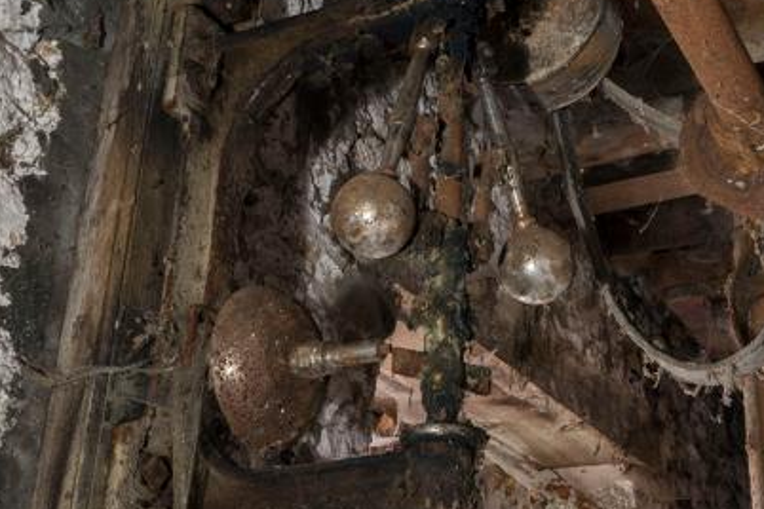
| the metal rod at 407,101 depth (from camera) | 1.5 meters |
